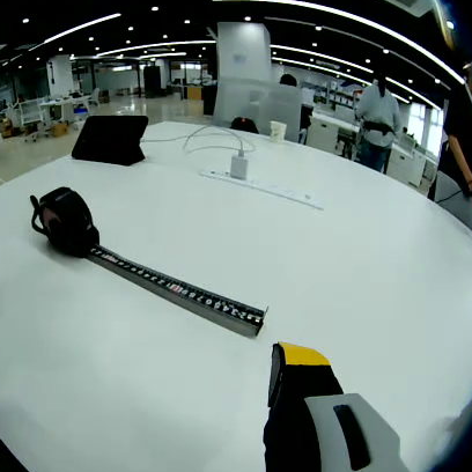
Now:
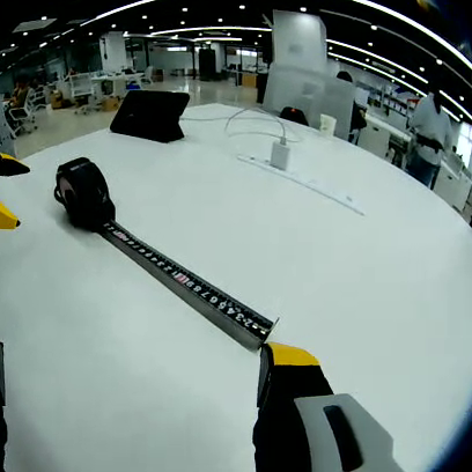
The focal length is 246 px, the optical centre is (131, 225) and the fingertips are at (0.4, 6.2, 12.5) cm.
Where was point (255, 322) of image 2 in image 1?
[249, 313]
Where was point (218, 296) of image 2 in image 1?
[211, 298]
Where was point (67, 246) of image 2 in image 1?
[56, 274]
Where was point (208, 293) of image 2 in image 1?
[203, 297]
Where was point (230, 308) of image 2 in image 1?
[225, 306]
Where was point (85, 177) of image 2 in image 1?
[69, 206]
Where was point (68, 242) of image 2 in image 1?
[56, 269]
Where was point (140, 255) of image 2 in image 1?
[132, 273]
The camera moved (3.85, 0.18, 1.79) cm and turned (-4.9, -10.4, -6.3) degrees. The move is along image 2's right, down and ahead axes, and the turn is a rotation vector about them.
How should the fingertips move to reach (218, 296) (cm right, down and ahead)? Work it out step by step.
In image 1: (211, 298)
Lens distortion: small
Without the rotation = (211, 298) rotated by (4.9, 10.4, 6.3) degrees = (253, 291)
Shift in x = 253 - 218 = 35 px
Pixels from centre = 253 - 131 = 122 px
Depth = (focal length * move right - pixels from centre * move ahead) / shift = (246 * 3.85 - 122 * 1.79) / 35 = (947.1 - 218.38) / 35 = 728.72 / 35 = 20.8 cm
Right of the camera ≈ 7.9 cm
Down from the camera ≈ 6.6 cm
Offset = (right, down, depth) - fingertips = (7.9, 6.6, 20.8) - (0.4, 6.2, 12.5) = (7.5, 0.4, 8.3) cm
If I closed now, would that point be between the fingertips? no
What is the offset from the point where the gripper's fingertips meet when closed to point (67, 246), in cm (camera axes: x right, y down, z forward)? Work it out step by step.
In image 1: (56, 274)
Lens distortion: small
Without the rotation = (56, 274) rotated by (4.9, 10.4, 6.3) degrees = (100, 245)
Shift in x = 100 - 67 = 33 px
Pixels from centre = 100 - 131 = -31 px
Depth = (focal length * move right - pixels from centre * move ahead) / shift = (246 * 3.85 - (-31) * 1.79) / 33 = (947.1 - (-55.49)) / 33 = 1002.59 / 33 = 30.4 cm
Right of the camera ≈ -8.1 cm
Down from the camera ≈ 2.8 cm
Offset = (right, down, depth) - fingertips = (-8.1, 2.8, 30.4) - (0.4, 6.2, 12.5) = (-8.5, -3.4, 17.9) cm
If I closed now, would that point be between the fingertips? no
